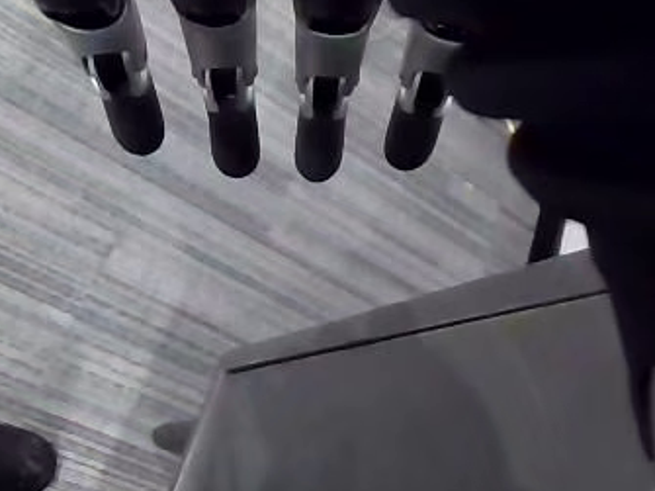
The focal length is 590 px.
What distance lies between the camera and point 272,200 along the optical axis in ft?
2.291

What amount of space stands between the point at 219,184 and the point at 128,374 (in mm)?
226

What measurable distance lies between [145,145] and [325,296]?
1.809 ft

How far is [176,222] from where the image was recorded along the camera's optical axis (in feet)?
2.115

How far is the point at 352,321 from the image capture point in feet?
0.937

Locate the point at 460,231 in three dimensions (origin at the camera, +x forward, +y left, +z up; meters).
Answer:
(0.822, -0.188, 0.020)

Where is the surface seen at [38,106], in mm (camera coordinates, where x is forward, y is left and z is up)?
(604, 289, 139)

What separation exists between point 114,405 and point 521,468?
50.8 cm

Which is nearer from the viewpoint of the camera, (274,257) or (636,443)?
(636,443)

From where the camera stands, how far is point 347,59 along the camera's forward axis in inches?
5.79

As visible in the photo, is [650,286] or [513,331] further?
[513,331]

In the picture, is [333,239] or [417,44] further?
[333,239]

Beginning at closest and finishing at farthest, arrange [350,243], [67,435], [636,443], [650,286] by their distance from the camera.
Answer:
[650,286]
[636,443]
[67,435]
[350,243]

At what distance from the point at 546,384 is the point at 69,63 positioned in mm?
606

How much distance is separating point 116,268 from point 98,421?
0.491 feet

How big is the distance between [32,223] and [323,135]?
0.499m

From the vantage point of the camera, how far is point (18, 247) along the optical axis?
1.887ft

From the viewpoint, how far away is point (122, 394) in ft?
1.940

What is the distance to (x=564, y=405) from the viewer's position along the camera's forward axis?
6.32 inches

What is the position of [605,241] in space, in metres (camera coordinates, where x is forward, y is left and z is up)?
(0.063, -0.030, 0.000)

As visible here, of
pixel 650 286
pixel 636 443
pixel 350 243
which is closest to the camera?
pixel 650 286

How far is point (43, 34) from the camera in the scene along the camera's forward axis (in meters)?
0.617

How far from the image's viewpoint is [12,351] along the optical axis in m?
0.559
